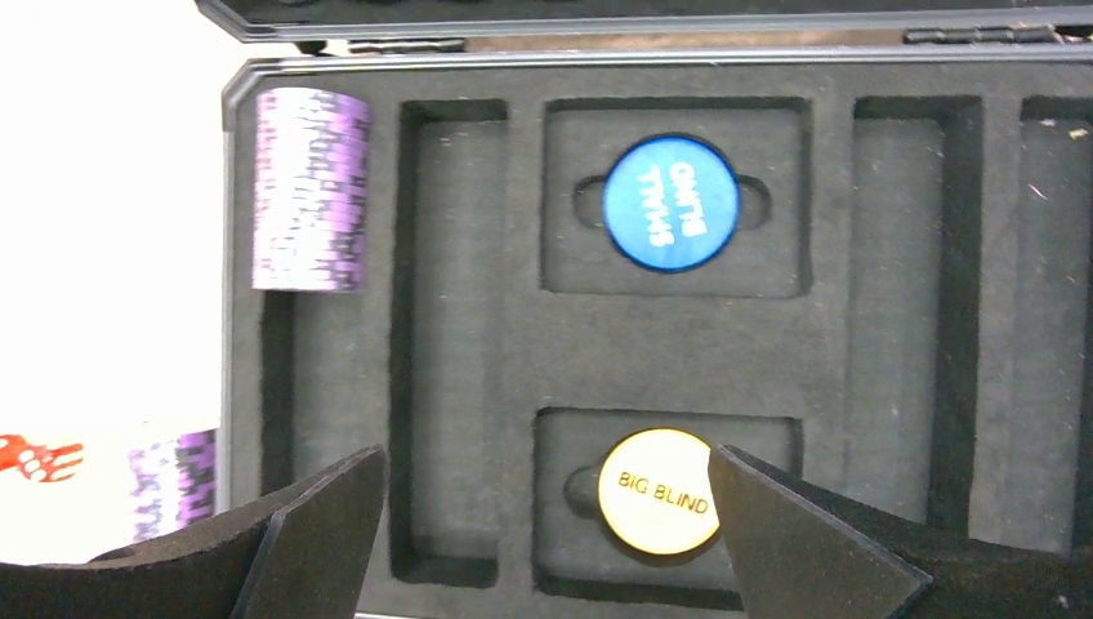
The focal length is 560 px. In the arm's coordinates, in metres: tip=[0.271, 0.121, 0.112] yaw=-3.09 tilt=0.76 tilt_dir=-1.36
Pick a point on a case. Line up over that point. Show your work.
Case: at (870, 347)
Where the gripper would land: (572, 415)
Gap right in the image ≈ 0.109 m
Gap up in the image ≈ 0.025 m
Image right, in the arm's axes = (cos(yaw), sin(yaw)) = (cos(-3.09), sin(-3.09)) = (-0.999, -0.052)
Image up, in the arm's axes = (-sin(yaw), cos(yaw)) = (0.052, -0.999)
Move = gap right × image right + gap up × image up = 0.109 × (-0.999, -0.052) + 0.025 × (0.052, -0.999) = (-0.108, -0.031) m
New position = tip + move = (0.271, 0.121) + (-0.108, -0.031) = (0.163, 0.090) m
Distance to move = √((-0.108)² + (-0.031)²) = 0.112 m
Lined up already (within 0.02 m)? 0.112 ≥ 0.02, so no
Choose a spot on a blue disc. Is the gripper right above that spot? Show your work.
Blue disc: at (669, 190)
Where the gripper would land: (572, 415)
Gap right in the image ≈ 0.035 m
Gap up in the image ≈ 0.083 m
Image right, in the arm's axes = (cos(yaw), sin(yaw)) = (cos(-3.09), sin(-3.09)) = (-0.999, -0.052)
Image up, in the arm's axes = (-sin(yaw), cos(yaw)) = (0.052, -0.999)
Move = gap right × image right + gap up × image up = 0.035 × (-0.999, -0.052) + 0.083 × (0.052, -0.999) = (-0.031, -0.085) m
New position = tip + move = (0.271, 0.121) + (-0.031, -0.085) = (0.240, 0.036) m
Distance to move = √((-0.031)² + (-0.085)²) = 0.090 m
Lined up (within 0.02 m)? 0.090 ≥ 0.02, so no
